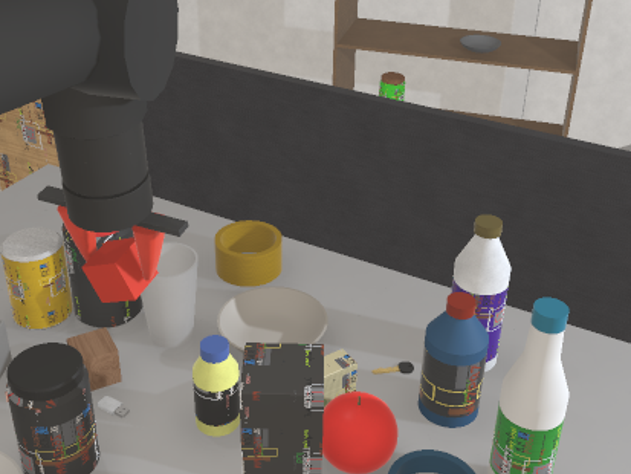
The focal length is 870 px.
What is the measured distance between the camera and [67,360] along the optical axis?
2.758ft

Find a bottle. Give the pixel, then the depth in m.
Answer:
[216, 387], 0.904 m

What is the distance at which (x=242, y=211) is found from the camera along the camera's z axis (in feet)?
5.079

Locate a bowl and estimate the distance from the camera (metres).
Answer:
[272, 317], 1.110 metres

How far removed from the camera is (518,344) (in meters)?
1.081

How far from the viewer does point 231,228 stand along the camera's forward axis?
1.208 meters

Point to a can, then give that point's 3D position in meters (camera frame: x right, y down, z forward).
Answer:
(37, 277), at (-0.334, 0.048, 1.039)

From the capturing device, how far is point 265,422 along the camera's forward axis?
735 millimetres

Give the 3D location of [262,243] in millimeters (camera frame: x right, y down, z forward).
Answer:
(-76, 10, 1229)

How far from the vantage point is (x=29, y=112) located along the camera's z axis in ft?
8.046

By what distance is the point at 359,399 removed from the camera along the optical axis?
0.873 metres

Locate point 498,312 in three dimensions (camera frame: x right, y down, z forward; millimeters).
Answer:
(208, 85, 995)

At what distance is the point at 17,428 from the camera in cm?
84.0

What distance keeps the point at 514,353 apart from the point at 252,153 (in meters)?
0.604

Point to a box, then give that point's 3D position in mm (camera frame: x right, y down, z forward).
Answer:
[281, 444], at (-29, 176, 748)
